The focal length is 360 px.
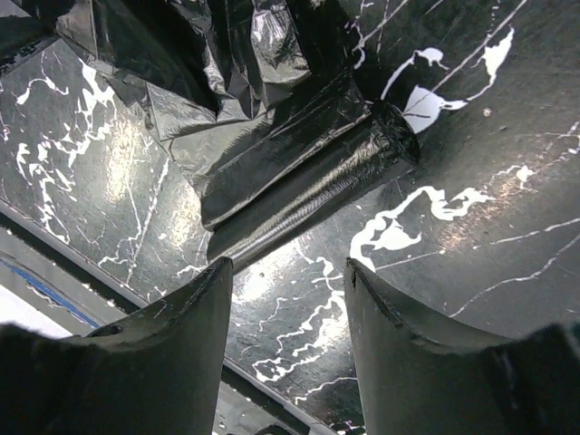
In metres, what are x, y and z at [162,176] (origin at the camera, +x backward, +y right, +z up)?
(-0.208, -0.077, 0.026)

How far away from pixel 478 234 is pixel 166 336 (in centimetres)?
13.6

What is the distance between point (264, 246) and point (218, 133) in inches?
2.34

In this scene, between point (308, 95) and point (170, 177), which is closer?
point (308, 95)

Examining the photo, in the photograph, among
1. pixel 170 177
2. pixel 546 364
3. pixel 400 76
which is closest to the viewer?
pixel 546 364

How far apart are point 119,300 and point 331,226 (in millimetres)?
240

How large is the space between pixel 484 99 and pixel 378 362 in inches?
3.83

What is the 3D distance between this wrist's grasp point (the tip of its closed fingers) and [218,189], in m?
0.062

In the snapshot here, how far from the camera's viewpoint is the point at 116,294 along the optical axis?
12.55 inches

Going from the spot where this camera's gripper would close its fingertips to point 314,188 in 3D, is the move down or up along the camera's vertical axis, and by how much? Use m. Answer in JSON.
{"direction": "up", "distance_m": 0.032}

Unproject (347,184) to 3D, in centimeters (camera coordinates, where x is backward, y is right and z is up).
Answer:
(-13.5, 2.0, 1.4)

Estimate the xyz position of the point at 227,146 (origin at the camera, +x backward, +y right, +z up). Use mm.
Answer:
(-174, -33, 37)

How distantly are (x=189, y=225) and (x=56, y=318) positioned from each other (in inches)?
11.11

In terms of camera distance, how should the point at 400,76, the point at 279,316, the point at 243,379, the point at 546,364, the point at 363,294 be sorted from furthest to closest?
the point at 243,379, the point at 279,316, the point at 400,76, the point at 363,294, the point at 546,364

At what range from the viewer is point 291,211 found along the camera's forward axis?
0.147m

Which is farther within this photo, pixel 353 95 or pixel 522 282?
pixel 522 282

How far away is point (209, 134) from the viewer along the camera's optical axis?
0.571 feet

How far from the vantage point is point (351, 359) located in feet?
0.786

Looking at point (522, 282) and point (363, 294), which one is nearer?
point (363, 294)

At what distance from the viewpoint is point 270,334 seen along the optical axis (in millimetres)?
260

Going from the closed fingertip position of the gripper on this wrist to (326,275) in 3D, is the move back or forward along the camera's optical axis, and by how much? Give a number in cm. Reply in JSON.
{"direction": "forward", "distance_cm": 5.4}

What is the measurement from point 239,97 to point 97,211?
163mm

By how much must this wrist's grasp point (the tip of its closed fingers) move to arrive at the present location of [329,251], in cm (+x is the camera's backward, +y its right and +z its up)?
(-4.3, 2.1, 0.3)

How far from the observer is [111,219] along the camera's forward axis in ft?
0.831

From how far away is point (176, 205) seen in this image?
0.217 m

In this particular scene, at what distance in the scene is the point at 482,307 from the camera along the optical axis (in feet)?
0.575

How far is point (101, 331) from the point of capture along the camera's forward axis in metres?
0.077
